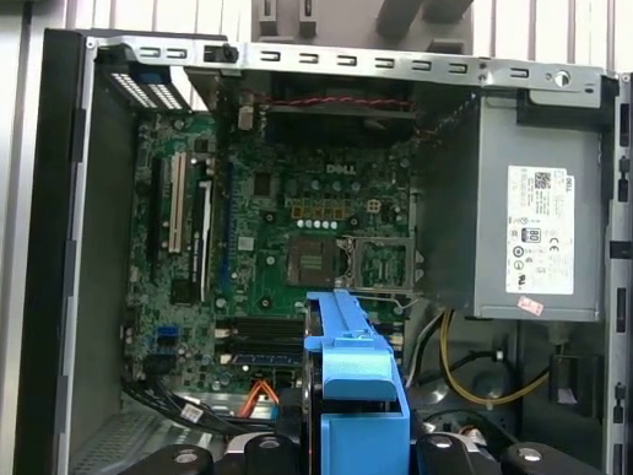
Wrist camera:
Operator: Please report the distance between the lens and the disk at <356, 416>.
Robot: approximately 0.118 meters
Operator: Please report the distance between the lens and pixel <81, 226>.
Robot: approximately 0.273 meters
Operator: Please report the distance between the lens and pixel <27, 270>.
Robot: approximately 0.266 meters
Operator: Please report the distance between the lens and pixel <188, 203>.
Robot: approximately 0.420 meters
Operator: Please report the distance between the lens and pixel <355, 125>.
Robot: approximately 0.325 meters
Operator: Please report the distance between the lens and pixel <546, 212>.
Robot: approximately 0.298 meters
